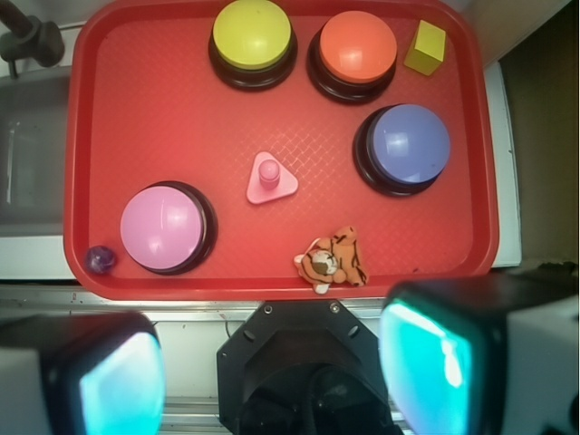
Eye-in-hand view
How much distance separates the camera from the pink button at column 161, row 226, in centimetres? Roughly 24.1 centimetres.
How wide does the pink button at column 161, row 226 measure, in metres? Roughly 0.068 metres.
